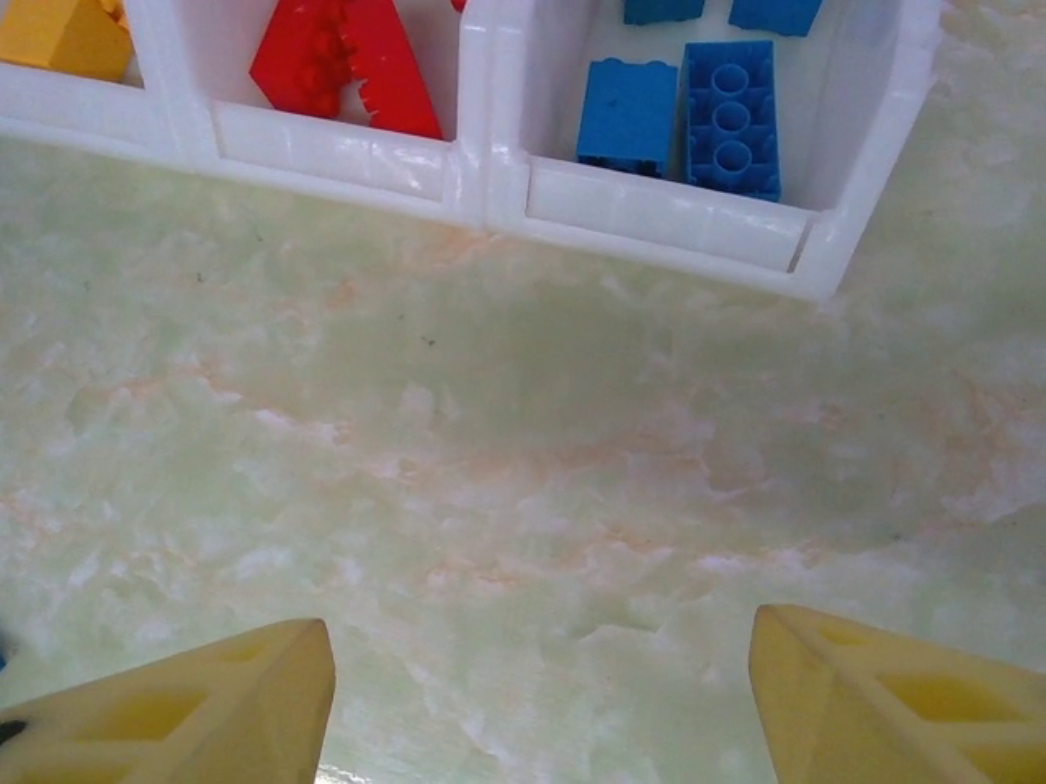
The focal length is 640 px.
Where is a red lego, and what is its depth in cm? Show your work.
Pixel: (394, 93)
Edge pixels: (361, 80), (415, 61)
Size in pixels = √((415 − 361)² + (80 − 61)²) = 57 px
Actual size ≈ 2.2 cm
Distance from the camera = focal length × actual size ÷ size in pixels = 640 × 2.2 ÷ 57 = 24.7 cm
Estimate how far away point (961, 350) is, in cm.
22.6
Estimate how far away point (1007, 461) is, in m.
0.216
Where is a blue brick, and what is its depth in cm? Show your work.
Pixel: (630, 97)
Edge pixels: (584, 108), (672, 122)
Size in pixels = √((672 − 584)² + (122 − 108)²) = 89 px
Actual size ≈ 3.1 cm
Distance from the camera = focal length × actual size ÷ size in pixels = 640 × 3.1 ÷ 89 = 22.3 cm
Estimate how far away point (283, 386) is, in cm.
25.3
